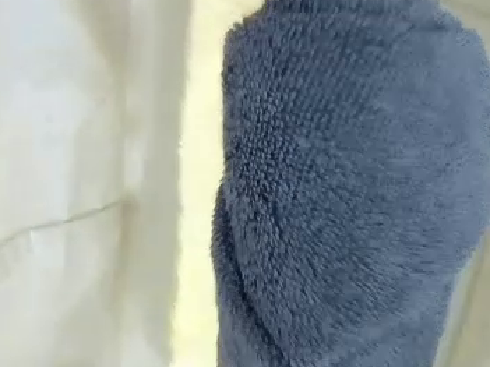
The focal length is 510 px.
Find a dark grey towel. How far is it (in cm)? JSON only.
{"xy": [356, 198], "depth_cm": 10.6}
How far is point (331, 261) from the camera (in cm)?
11.0
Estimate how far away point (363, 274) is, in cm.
11.0
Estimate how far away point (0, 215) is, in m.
0.156
